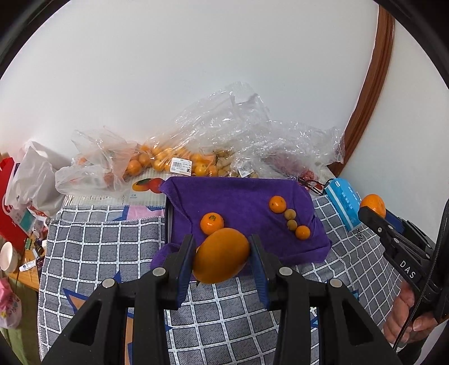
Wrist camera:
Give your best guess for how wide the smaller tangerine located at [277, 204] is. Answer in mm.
Approx. 41 mm.

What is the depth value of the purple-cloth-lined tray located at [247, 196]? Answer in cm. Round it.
Approx. 40 cm.

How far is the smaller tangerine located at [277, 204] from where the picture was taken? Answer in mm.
Approx. 372 mm.

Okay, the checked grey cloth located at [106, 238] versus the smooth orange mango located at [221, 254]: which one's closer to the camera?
The smooth orange mango.

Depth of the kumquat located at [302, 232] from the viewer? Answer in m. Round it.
Approx. 0.33 m.

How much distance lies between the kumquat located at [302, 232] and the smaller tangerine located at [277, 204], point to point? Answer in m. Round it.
Approx. 0.08 m.

